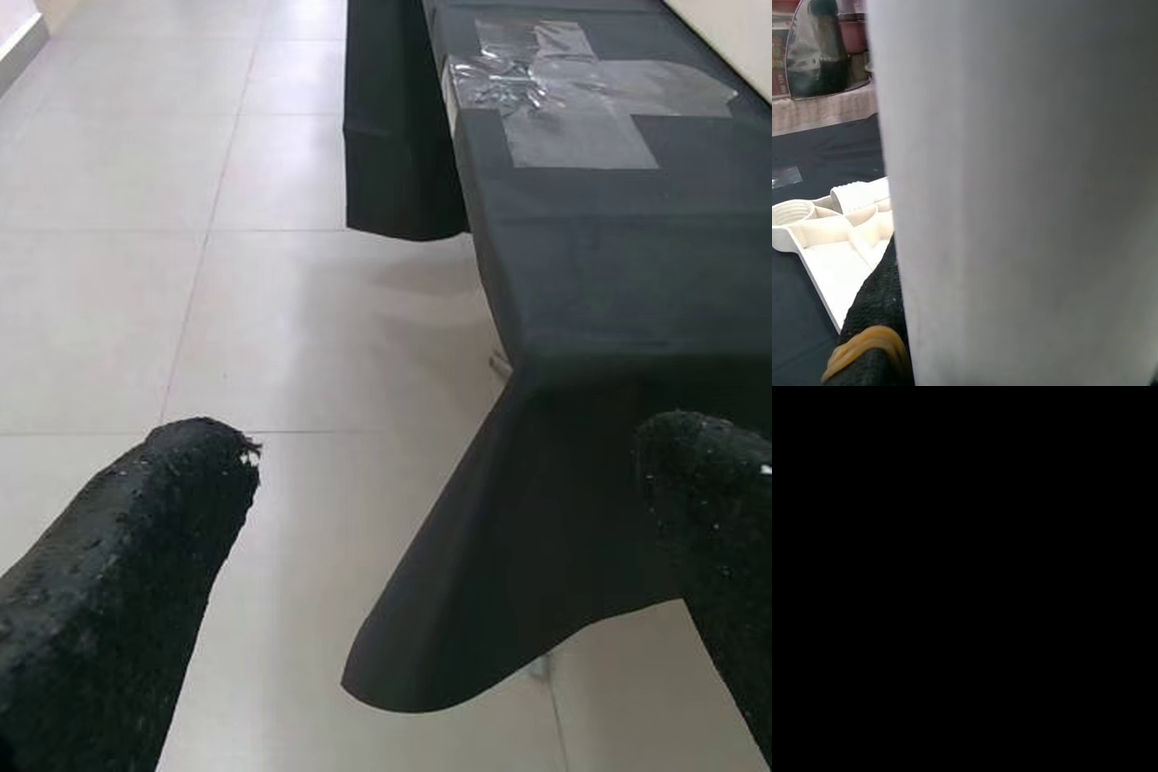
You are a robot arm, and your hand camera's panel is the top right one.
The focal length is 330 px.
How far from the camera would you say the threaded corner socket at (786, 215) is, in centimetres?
36.1
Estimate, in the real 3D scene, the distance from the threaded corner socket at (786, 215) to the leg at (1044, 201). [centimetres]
38.1
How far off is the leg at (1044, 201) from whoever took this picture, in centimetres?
4.4
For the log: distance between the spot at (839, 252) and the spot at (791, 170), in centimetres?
26.7
